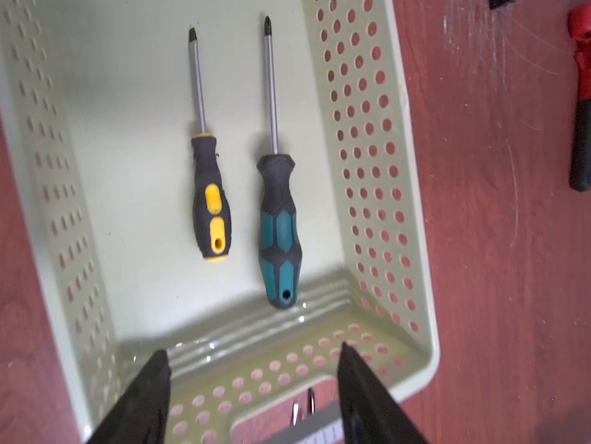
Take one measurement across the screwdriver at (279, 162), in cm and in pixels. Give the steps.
True span ≈ 2.7 cm
Edge pixels: (257, 162), (293, 162)
Apparent span = 293 − 257 = 36 px
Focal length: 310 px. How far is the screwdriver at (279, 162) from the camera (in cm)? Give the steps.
Depth = focal length × true span ÷ apparent span = 310 × 2.7 ÷ 36 = 23.2 cm
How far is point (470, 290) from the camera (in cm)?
34.1
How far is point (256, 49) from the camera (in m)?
0.251
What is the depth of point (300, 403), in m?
0.268
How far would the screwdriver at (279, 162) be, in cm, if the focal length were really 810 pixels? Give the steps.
Depth = focal length × true span ÷ apparent span = 810 × 2.7 ÷ 36 = 60.8 cm
